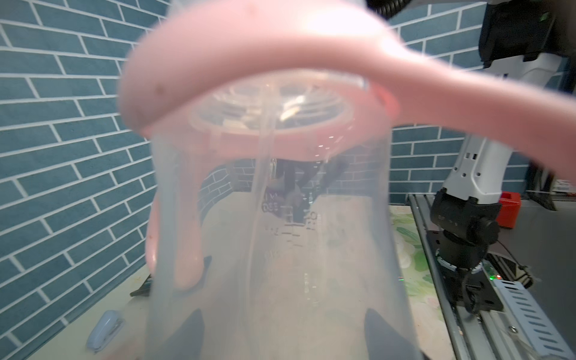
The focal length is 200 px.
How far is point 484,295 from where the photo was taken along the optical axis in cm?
34.4

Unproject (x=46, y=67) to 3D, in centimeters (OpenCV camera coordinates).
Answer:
(-49.3, -25.0, 42.5)

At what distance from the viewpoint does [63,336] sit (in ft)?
1.338

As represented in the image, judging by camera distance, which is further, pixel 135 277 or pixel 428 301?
pixel 135 277

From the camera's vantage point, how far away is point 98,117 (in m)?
0.504

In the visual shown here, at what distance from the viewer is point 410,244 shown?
1.595 feet

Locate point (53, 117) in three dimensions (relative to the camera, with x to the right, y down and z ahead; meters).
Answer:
(-0.490, -0.154, 0.433)

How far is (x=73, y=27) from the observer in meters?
0.465

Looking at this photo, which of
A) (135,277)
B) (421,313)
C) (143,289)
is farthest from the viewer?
(135,277)

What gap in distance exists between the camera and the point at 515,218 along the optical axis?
1.523 feet

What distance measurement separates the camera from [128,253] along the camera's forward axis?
0.573 metres

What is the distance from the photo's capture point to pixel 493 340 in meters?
0.293

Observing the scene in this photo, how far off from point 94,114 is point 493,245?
975mm

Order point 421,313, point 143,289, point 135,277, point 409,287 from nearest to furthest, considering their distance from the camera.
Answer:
1. point 421,313
2. point 409,287
3. point 143,289
4. point 135,277

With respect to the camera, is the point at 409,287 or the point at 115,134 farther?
the point at 115,134

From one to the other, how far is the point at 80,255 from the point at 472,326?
0.797m

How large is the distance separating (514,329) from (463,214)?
16.5 cm

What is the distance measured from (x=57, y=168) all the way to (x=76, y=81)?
195mm

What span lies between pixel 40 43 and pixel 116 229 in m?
0.406

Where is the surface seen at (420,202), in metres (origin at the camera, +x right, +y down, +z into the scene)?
(0.433, 0.028, 0.628)

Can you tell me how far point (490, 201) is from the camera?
32.5cm

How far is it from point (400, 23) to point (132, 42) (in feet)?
2.475

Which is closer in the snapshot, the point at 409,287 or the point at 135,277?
the point at 409,287
